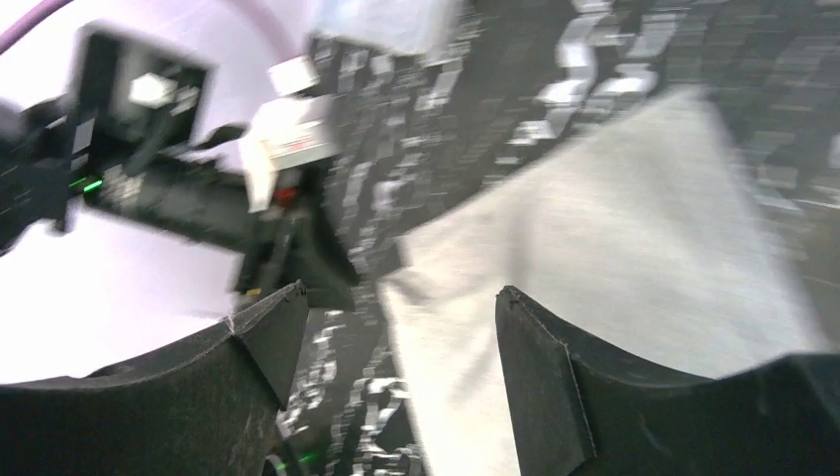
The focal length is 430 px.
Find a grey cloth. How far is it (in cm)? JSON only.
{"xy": [622, 228], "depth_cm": 27.0}
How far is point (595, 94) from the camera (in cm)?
28.6
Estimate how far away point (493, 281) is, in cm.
33.9
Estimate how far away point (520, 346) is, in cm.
11.4
